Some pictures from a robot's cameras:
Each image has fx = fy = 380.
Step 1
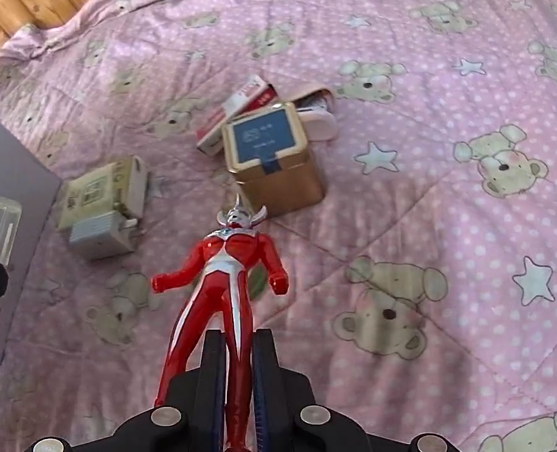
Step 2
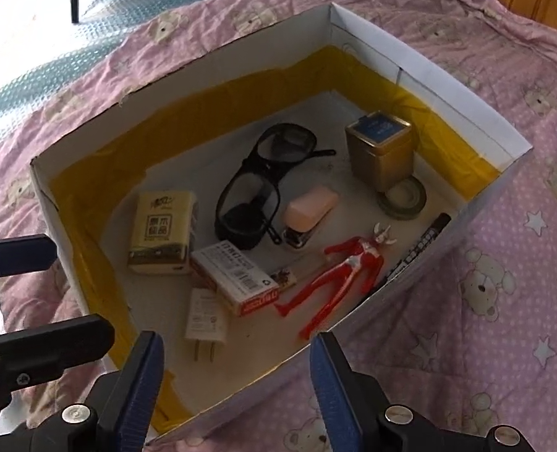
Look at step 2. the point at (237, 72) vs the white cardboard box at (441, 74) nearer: The white cardboard box at (441, 74).
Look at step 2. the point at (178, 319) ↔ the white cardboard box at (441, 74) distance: 29.2 centimeters.
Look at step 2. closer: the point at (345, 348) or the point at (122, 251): The point at (345, 348).
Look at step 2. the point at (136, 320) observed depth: 30.1 centimeters.
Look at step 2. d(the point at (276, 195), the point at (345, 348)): 14.3 centimeters.
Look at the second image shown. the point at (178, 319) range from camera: 30.1 centimeters.
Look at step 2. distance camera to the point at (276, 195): 33.6 centimeters.
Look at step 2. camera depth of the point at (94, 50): 49.5 centimeters.
